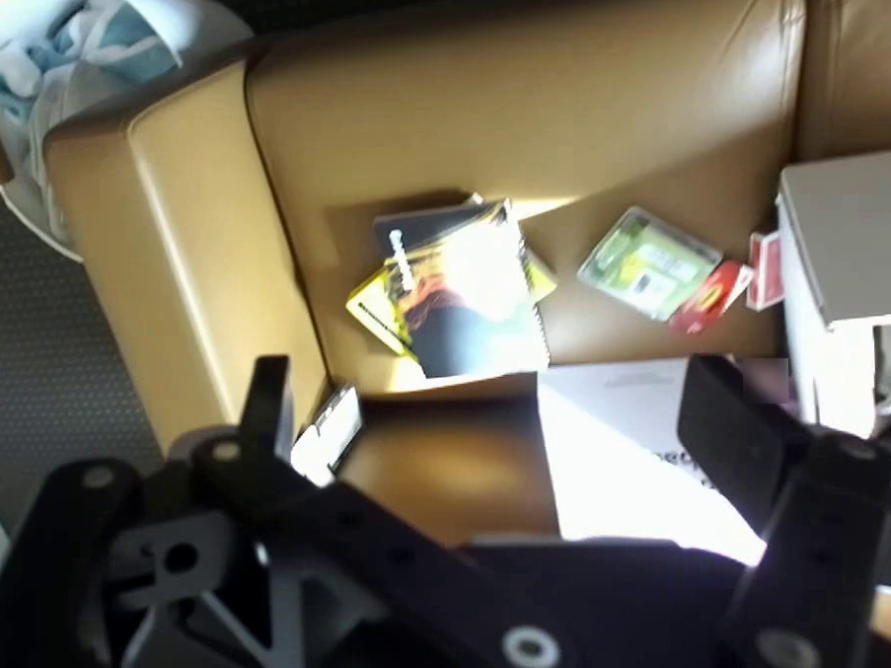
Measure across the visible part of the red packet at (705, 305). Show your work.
Physical span ≈ 9.6 cm
Edges: (683, 331), (743, 263)
Span in pixels = √((743 - 683)² + (331 - 263)²) = 91 px
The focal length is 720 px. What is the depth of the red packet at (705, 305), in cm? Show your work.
Depth = focal length · physical span / span in pixels = 720 · 9.6 / 91 = 76.0 cm
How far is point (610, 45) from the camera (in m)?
0.718
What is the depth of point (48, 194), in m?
1.112
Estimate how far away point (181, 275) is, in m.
0.679
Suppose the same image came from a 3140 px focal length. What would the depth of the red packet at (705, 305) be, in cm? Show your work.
Depth = focal length · physical span / span in pixels = 3140 · 9.6 / 91 = 331.3 cm
